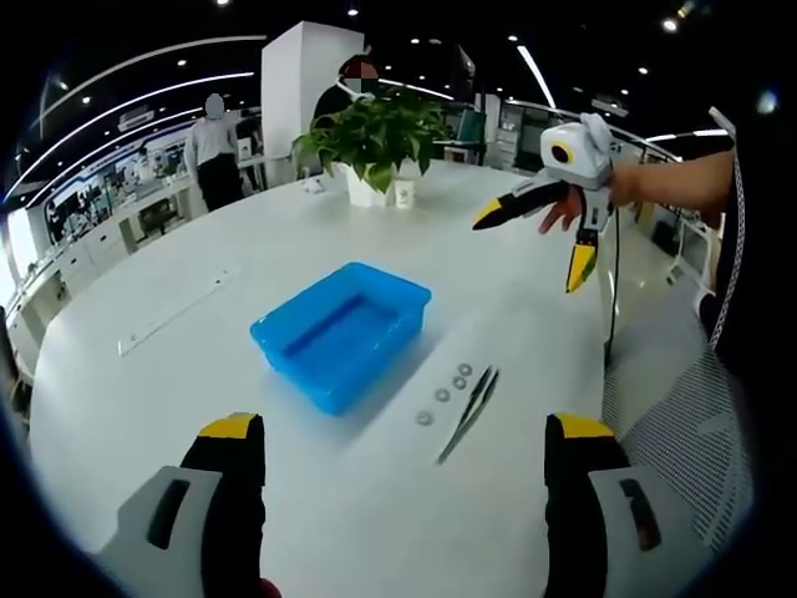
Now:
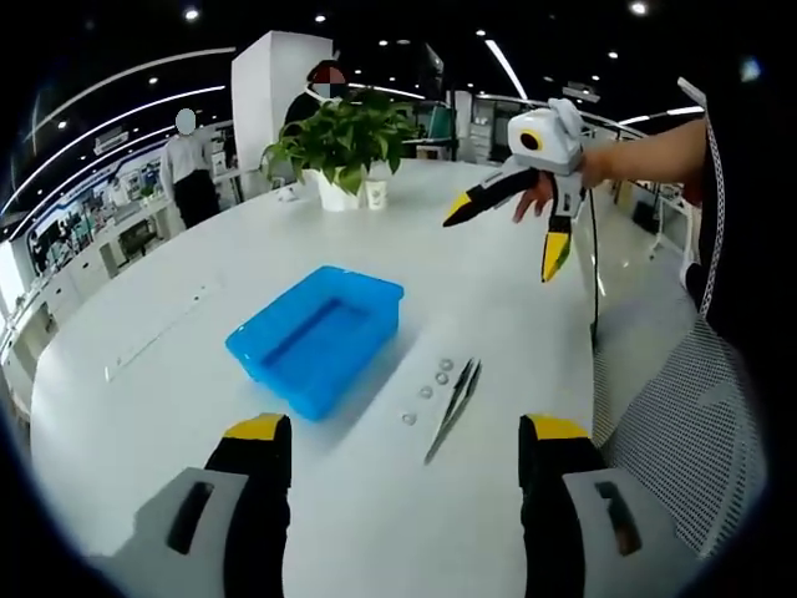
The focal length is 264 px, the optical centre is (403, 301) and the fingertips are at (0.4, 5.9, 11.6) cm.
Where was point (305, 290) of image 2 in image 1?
[332, 285]
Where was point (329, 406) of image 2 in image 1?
[348, 402]
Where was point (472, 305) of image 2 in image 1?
[494, 313]
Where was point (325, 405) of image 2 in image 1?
[344, 401]
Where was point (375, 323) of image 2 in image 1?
[399, 323]
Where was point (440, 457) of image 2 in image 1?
[454, 458]
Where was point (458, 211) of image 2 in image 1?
[488, 216]
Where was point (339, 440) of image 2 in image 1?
[356, 435]
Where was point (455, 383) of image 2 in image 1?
[472, 388]
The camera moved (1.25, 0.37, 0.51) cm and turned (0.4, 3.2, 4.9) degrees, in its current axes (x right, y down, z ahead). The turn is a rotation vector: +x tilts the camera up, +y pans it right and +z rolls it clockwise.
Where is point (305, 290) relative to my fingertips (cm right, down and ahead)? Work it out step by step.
Same point in image 1: (332, 285)
Lens distortion: too large to triangulate
Depth by eye ≈ 30.8 cm
Right of the camera ≈ -12.1 cm
Down from the camera ≈ -1.3 cm
From the fingertips = (right, down, depth) − fingertips = (-12.1, -1.3, 30.8) − (0.4, 5.9, 11.6) = (-12.5, -7.2, 19.2) cm
If I closed now, would that point be between the fingertips? no
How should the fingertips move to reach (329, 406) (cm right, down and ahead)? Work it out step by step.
Same point in image 1: (348, 402)
Lens distortion: too large to triangulate
Depth by eye ≈ 21.9 cm
Right of the camera ≈ -6.8 cm
Down from the camera ≈ 9.6 cm
From the fingertips = (right, down, depth) − fingertips = (-6.8, 9.6, 21.9) − (0.4, 5.9, 11.6) = (-7.2, 3.7, 10.3) cm
If I closed now, would that point be between the fingertips? no
